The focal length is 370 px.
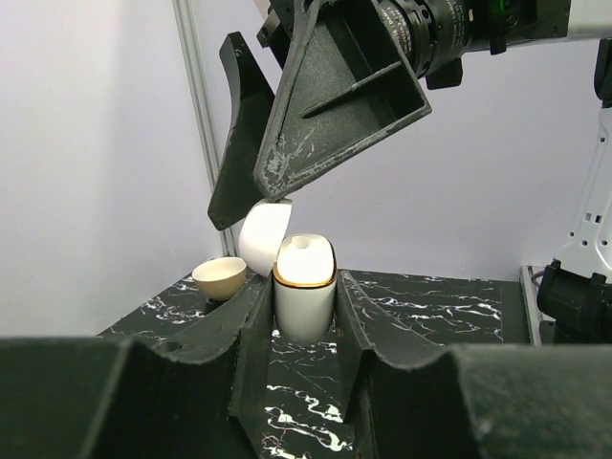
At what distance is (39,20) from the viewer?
594mm

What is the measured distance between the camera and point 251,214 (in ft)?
0.45

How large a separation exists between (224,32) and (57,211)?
0.53 meters

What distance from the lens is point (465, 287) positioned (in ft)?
2.37

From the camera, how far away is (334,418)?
0.47 metres

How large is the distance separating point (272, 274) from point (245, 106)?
0.414 ft

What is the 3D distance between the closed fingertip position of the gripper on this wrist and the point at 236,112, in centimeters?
11.9

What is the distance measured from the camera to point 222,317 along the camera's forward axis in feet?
0.31

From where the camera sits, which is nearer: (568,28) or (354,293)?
(354,293)

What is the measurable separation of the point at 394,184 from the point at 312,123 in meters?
0.69

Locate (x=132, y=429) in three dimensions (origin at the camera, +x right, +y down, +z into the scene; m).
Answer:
(-0.016, 0.019, 0.035)

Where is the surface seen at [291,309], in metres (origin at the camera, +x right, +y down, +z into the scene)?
(-0.005, 0.026, 0.126)

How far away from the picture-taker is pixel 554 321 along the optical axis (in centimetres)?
57.4

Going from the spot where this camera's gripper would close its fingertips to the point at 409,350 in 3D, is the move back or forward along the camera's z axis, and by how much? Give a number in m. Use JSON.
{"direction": "back", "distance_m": 0.076}

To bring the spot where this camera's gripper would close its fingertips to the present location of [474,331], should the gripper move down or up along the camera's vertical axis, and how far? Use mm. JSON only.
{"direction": "down", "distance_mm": 138}

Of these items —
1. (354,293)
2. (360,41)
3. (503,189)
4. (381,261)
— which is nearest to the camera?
(354,293)

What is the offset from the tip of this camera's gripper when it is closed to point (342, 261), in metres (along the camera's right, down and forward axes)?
(0.090, 0.051, 0.777)

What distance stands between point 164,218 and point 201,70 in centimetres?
37.3

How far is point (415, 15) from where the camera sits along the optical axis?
8.14 inches

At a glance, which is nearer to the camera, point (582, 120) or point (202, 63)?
point (582, 120)

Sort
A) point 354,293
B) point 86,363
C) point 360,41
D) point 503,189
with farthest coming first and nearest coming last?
point 503,189 → point 360,41 → point 354,293 → point 86,363

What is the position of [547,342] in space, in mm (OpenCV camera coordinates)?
(345, 158, 531)

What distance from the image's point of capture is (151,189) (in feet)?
2.70

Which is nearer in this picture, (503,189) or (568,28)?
(568,28)

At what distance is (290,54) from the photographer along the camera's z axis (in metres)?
0.15

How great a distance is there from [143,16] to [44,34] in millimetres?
230

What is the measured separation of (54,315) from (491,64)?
0.90 metres
